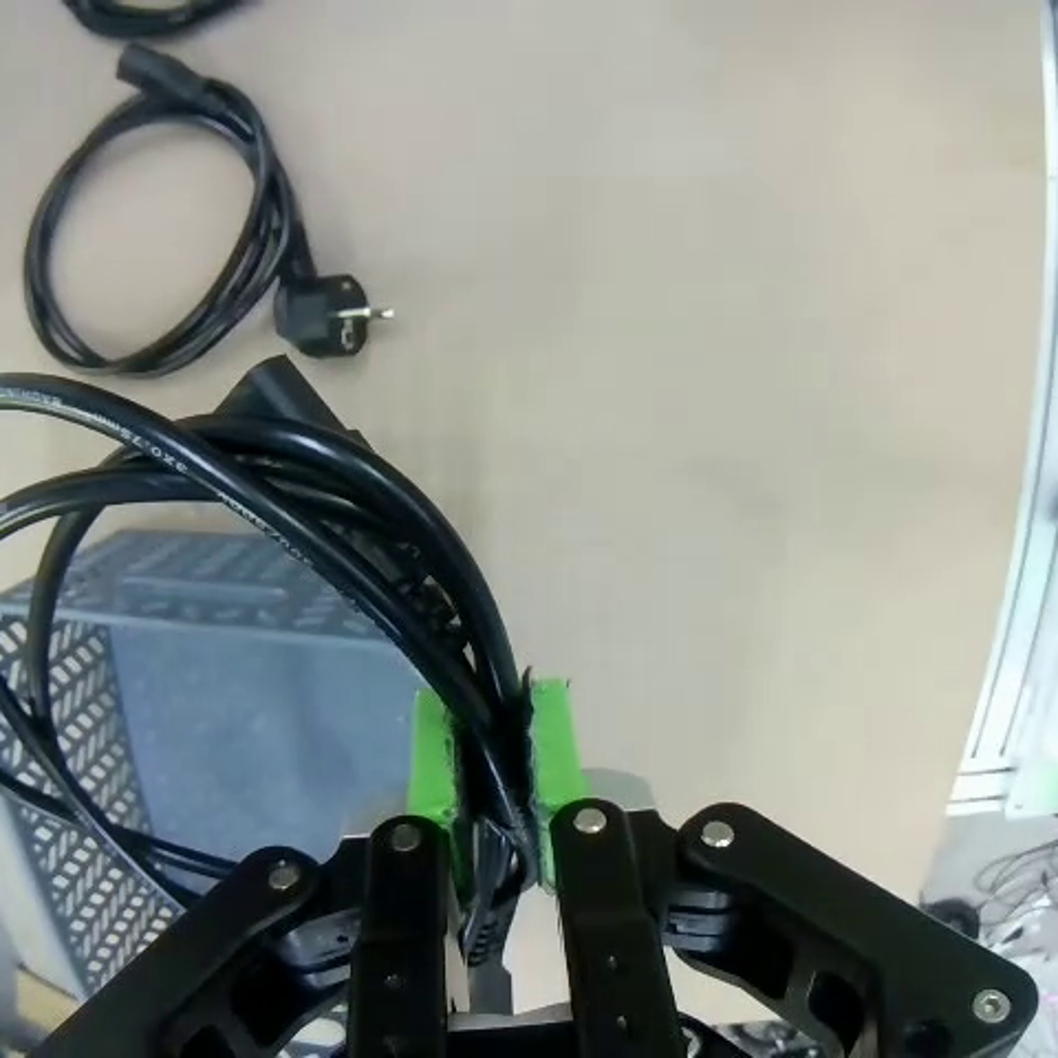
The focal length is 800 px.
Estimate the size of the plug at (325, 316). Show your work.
True size ≈ 5.3 cm
Edges: (276, 316), (391, 316)
Size in pixels = 391 − 276 = 115 px
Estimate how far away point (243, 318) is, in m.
0.36
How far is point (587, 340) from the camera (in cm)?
35.9
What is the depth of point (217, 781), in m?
0.45
